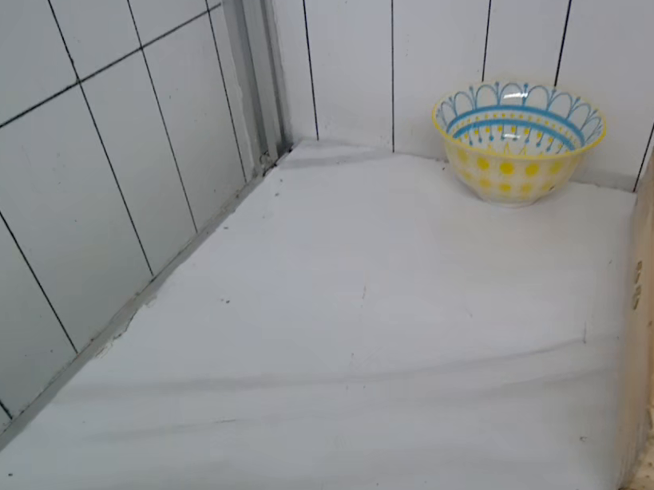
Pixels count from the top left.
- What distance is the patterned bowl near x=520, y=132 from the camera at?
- Close to 39.5 cm.
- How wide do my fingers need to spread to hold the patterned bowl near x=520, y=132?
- My estimate is 10.9 cm.
